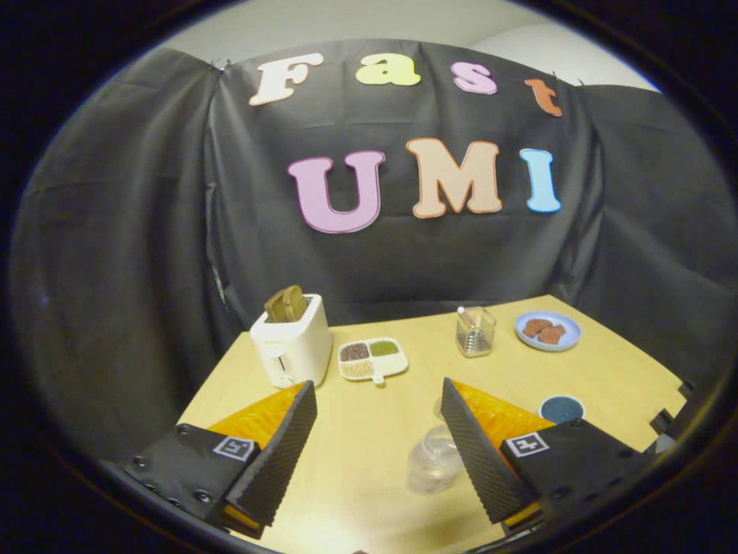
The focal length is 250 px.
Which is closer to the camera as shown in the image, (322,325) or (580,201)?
(322,325)

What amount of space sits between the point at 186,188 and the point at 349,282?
691 mm

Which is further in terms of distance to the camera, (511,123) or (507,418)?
(511,123)

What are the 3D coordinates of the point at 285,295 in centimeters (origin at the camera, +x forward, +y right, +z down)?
(50.5, -17.4, 4.2)

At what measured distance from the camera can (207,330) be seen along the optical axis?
2.414ft

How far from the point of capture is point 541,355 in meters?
0.473

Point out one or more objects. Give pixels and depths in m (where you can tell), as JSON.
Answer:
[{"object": "pale wooden table", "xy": [378, 462], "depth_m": 0.269}, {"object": "blue plate", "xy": [548, 331], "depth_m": 0.524}, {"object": "toaster", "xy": [293, 341], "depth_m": 0.422}, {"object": "dark round coaster", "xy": [561, 408], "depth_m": 0.238}, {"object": "clear plastic bottle", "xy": [433, 460]}, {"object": "glass cup", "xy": [476, 332]}]

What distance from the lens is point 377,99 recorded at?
0.643 m

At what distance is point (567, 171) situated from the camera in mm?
717

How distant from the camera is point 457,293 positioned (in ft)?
2.848

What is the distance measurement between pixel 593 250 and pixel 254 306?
141.1 centimetres

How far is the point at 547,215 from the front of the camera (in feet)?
2.555

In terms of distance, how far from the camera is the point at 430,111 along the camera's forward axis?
2.164 feet

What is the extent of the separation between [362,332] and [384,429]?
14.89 inches

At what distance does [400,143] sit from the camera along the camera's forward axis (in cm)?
70.0

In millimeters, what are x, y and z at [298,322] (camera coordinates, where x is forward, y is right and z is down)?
(456, -134, 98)

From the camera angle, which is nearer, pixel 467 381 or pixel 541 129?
pixel 467 381

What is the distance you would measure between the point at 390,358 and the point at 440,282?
1.373 feet
